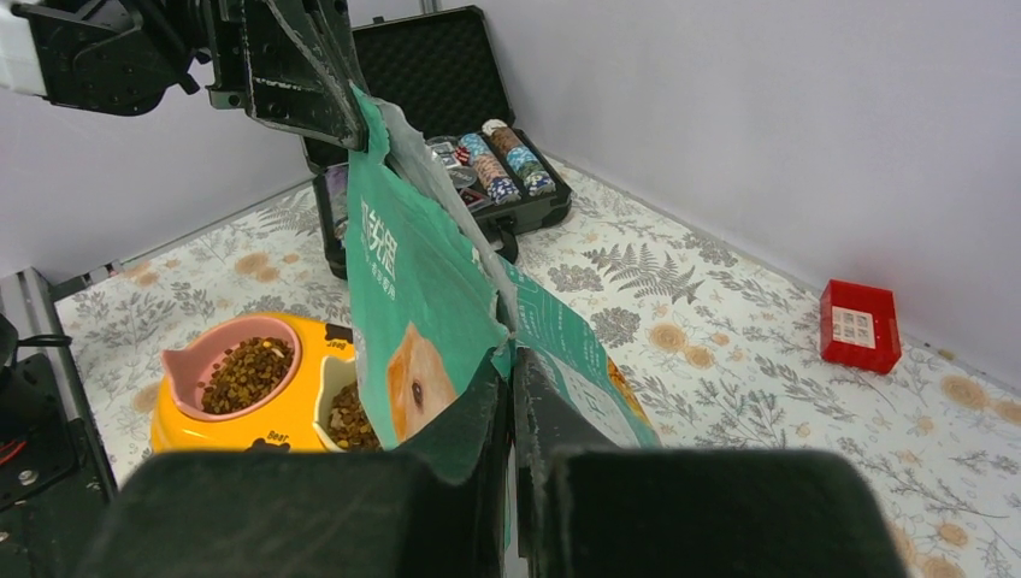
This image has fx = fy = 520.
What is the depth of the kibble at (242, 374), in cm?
51.5
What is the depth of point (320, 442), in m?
0.465
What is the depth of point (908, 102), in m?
0.477
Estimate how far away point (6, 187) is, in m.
0.680
